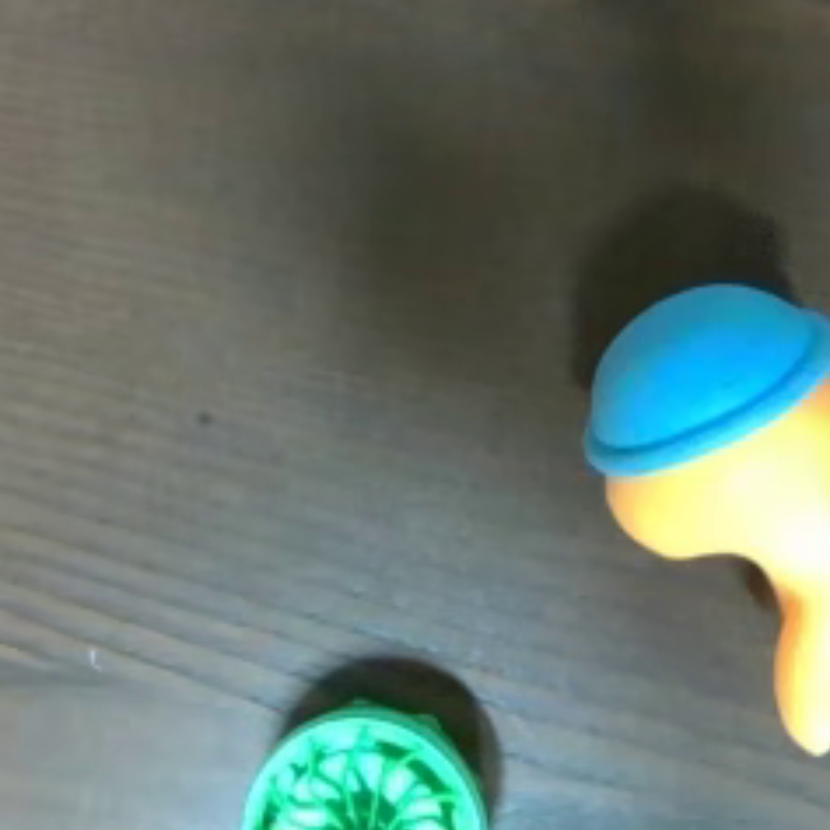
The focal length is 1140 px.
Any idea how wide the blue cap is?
3.0 cm

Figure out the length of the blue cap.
4.9 cm

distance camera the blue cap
21.3 cm

